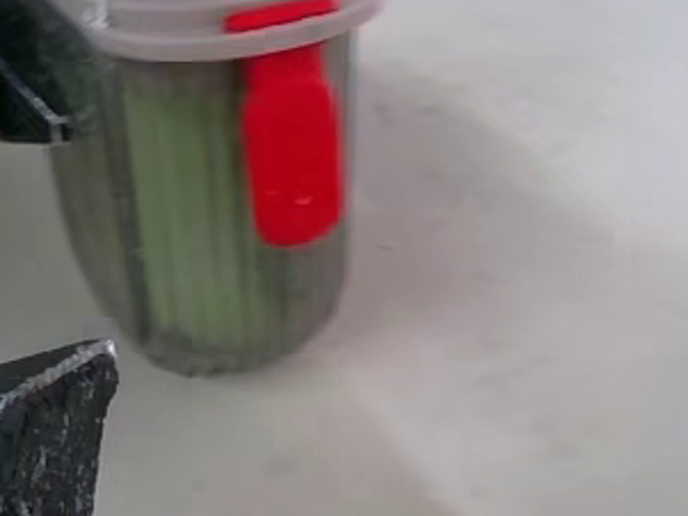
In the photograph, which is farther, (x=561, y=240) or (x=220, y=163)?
(x=561, y=240)

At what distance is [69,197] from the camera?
0.558 ft

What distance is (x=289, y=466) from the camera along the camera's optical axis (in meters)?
0.158

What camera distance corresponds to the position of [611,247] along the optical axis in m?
0.205

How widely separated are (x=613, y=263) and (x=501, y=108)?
0.256 ft

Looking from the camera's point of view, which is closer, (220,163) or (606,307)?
(220,163)

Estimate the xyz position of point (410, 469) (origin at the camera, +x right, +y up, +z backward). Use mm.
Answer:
(12, -37, -156)

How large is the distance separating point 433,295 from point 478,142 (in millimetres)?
68

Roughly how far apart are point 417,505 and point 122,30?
0.089 m

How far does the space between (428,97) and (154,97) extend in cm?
14.0

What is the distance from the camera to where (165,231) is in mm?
154

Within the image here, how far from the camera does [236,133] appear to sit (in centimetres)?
14.7

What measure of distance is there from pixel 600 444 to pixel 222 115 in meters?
0.087

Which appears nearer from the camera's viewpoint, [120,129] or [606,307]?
[120,129]

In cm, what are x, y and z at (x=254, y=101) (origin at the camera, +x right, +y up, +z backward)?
(-1.4, 2.4, -14.1)

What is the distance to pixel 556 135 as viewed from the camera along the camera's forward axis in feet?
0.812

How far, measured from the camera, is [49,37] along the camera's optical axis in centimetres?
15.6

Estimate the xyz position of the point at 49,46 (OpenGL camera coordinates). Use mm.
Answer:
(-51, 37, -157)

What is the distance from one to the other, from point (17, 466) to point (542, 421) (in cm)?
11.1

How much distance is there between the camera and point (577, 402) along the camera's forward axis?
0.166m

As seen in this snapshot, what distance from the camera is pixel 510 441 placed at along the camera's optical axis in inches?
6.28
